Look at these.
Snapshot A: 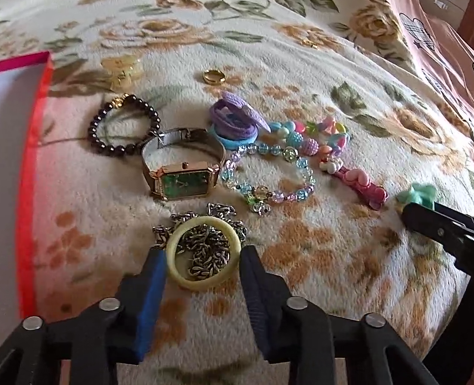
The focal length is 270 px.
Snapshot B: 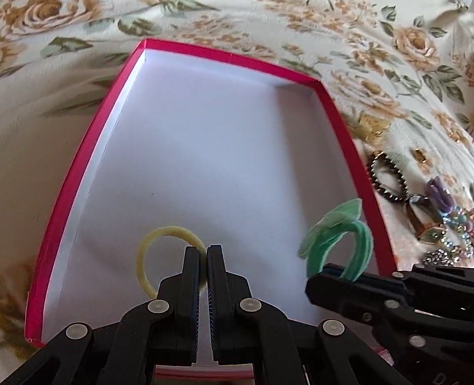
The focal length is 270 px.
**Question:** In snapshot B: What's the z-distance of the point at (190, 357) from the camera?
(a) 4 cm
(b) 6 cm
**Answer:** (b)

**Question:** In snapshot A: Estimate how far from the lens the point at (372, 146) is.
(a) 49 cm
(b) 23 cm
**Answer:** (b)

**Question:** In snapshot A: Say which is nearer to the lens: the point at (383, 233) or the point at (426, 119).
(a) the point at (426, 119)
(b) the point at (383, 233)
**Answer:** (b)

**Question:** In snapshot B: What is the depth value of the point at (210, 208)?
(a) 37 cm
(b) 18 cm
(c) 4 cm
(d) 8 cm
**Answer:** (b)

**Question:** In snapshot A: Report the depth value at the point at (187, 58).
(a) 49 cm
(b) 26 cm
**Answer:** (b)

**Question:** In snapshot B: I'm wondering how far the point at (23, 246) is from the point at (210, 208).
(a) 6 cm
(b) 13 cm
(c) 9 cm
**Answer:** (b)

